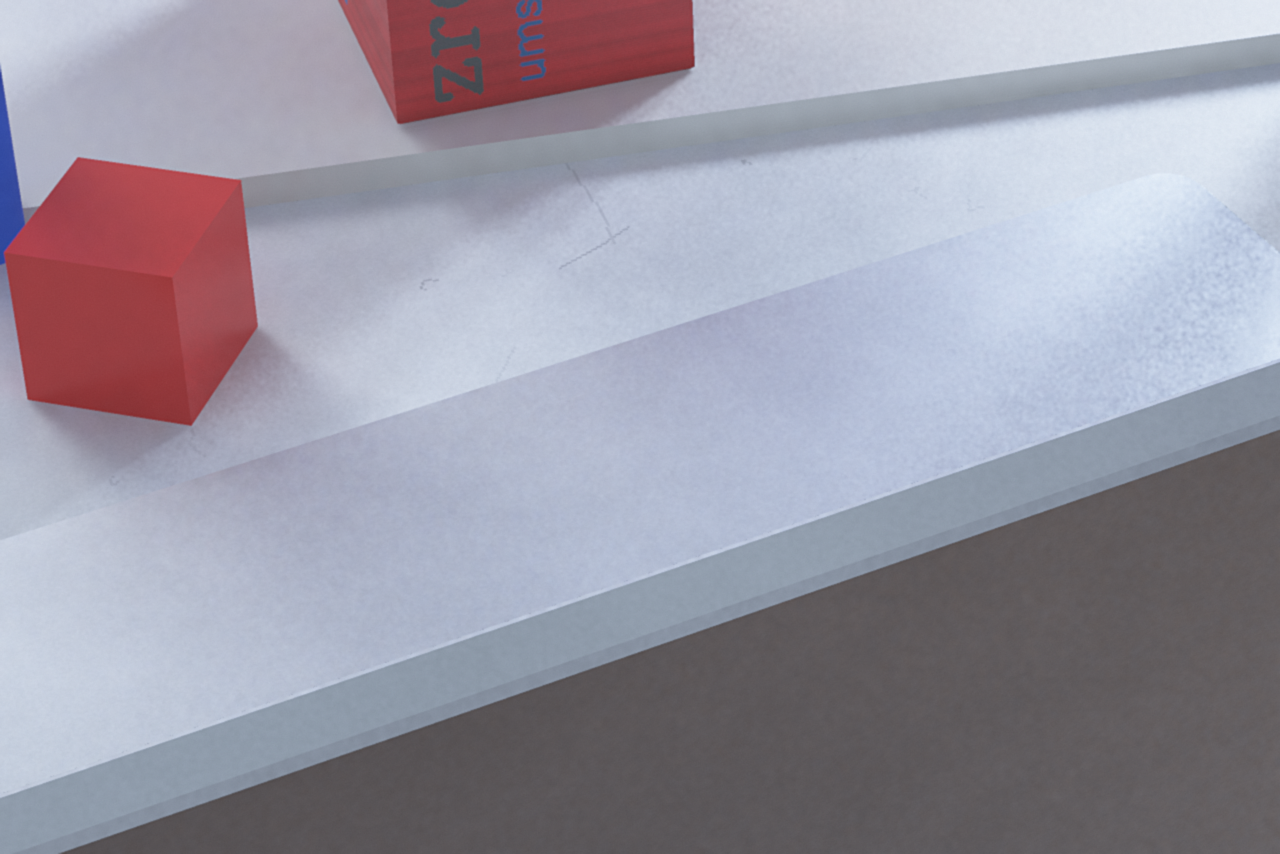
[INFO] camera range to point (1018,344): 31 in
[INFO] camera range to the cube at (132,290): 31 in
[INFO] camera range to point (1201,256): 32 in
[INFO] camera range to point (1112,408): 30 in
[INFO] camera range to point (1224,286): 31 in
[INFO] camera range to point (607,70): 34 in
